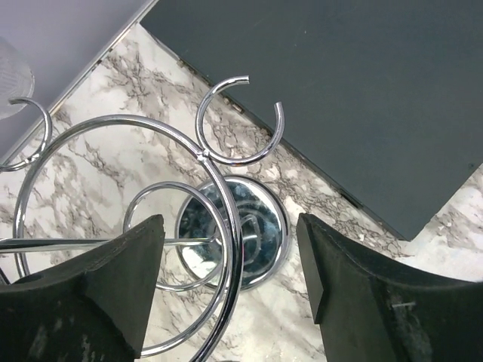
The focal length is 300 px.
the dark grey slab at (376,79) distance (gripper tips) ... 27.5 centimeters
